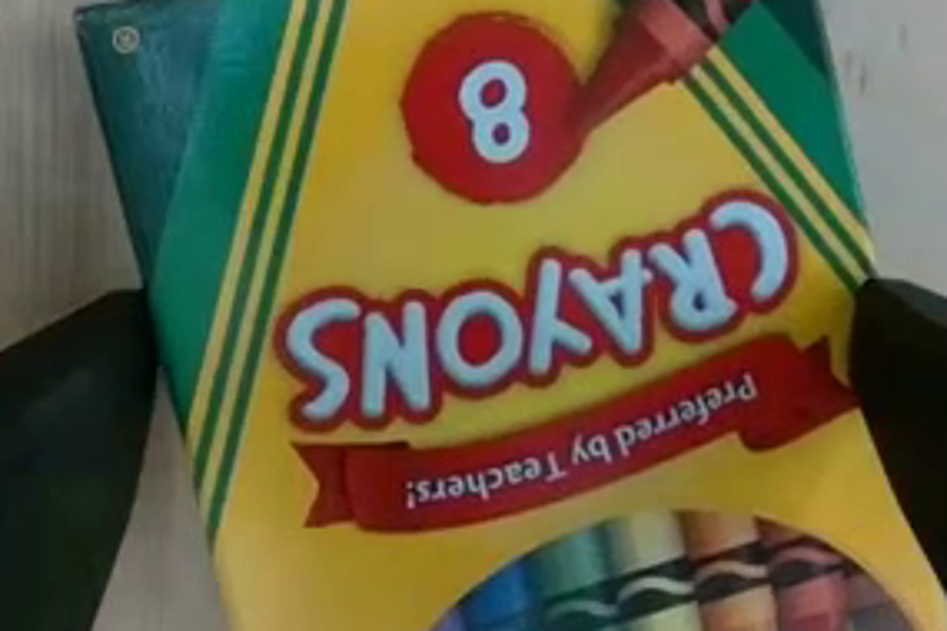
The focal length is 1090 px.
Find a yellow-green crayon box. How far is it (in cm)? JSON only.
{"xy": [569, 552], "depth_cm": 9.8}
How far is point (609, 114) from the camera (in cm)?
9.8
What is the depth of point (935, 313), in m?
0.10
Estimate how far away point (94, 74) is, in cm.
9.6
